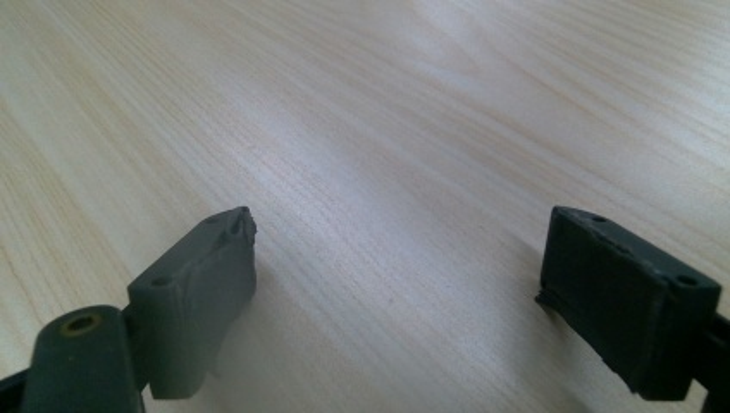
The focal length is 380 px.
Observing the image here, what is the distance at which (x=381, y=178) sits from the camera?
0.12m

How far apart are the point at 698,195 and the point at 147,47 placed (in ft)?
0.68

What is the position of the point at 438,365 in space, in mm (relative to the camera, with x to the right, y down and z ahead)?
(19, 41, 95)

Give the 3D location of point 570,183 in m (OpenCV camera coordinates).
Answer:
(0.067, -0.007, 0.121)

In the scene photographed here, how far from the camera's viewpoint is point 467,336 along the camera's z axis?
98 millimetres

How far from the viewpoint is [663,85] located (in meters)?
0.14

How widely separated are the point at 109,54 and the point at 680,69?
0.745 ft

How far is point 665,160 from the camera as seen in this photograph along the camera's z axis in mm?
125

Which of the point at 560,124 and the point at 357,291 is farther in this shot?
the point at 560,124

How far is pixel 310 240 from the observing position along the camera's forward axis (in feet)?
0.37

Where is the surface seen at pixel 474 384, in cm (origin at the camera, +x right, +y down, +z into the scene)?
(2.7, 4.4, 9.3)

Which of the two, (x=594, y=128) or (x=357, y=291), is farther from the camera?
(x=594, y=128)

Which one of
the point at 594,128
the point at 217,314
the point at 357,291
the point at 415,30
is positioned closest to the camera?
the point at 217,314

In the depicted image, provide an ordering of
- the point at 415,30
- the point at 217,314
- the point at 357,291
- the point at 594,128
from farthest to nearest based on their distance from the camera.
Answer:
the point at 415,30
the point at 594,128
the point at 357,291
the point at 217,314

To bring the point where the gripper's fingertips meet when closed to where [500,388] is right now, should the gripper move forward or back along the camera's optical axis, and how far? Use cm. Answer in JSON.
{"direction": "back", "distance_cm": 2.0}

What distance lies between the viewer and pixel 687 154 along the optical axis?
0.13 meters

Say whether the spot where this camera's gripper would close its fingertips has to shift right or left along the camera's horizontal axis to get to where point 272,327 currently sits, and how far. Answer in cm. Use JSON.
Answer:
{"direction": "left", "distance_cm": 3.3}

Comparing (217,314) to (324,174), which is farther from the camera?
(324,174)

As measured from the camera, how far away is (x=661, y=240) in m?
0.11

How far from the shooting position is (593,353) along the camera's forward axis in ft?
0.32

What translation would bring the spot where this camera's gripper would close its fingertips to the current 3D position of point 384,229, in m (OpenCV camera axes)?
(-0.003, 0.001, 0.001)

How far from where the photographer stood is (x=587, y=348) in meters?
0.10

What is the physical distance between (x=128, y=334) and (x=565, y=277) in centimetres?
8.6

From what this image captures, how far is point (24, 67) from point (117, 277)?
10.7cm

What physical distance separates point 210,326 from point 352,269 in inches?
1.71

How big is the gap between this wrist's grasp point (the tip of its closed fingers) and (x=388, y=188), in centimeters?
1.4

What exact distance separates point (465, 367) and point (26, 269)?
125mm
